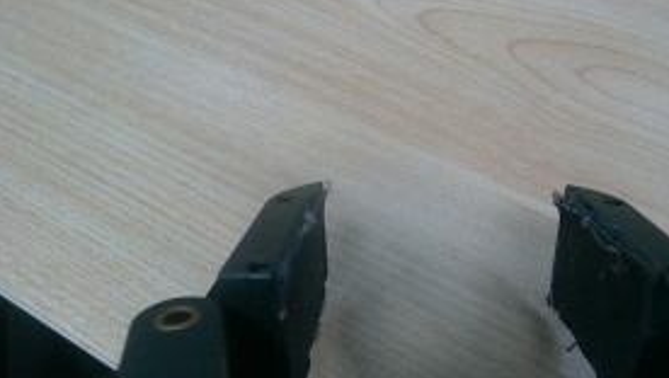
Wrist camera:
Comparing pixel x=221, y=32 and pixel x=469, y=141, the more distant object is pixel x=221, y=32.
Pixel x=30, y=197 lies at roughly 0.14 m from the camera.
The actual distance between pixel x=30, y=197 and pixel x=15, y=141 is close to 0.02 m.
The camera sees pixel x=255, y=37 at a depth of 0.16 m.
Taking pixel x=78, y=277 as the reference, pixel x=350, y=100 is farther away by 0.02 m.
